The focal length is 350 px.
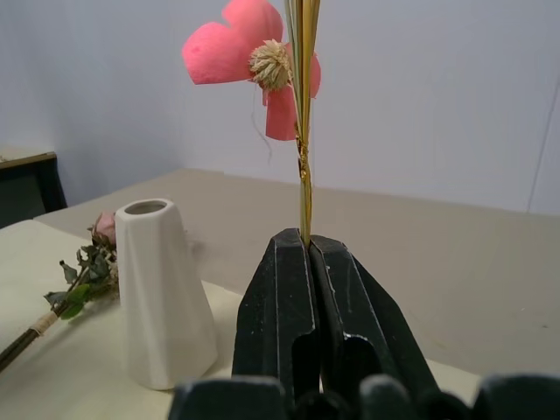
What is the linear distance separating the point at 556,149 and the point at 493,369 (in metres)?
0.405

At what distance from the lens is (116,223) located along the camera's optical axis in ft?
0.817

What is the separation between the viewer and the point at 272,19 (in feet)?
0.345

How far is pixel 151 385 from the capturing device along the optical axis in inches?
10.63

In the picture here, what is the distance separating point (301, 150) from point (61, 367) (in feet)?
1.084

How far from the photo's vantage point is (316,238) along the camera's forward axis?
0.087m

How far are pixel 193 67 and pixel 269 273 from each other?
0.064 meters

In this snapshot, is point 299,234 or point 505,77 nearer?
point 299,234

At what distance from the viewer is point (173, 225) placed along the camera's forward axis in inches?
9.95

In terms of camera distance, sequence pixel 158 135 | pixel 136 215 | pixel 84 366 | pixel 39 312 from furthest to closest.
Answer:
pixel 158 135
pixel 39 312
pixel 84 366
pixel 136 215

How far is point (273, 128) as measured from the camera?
120mm

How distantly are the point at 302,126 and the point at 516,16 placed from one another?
0.585 metres

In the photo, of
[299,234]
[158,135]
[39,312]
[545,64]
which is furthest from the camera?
[158,135]

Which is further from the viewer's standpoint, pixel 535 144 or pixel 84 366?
pixel 535 144

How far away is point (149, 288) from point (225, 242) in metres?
0.263

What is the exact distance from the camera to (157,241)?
9.59 inches

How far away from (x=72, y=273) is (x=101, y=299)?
2.30 inches

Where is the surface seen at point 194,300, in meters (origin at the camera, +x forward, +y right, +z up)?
(0.268, -0.062, -0.071)

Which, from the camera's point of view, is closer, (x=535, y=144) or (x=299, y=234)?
(x=299, y=234)

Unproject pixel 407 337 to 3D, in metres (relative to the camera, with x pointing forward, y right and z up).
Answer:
(0.061, 0.024, -0.023)

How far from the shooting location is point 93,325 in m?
0.355

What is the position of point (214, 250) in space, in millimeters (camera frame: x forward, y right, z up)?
(490, -85, -59)

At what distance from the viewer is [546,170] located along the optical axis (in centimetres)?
52.8
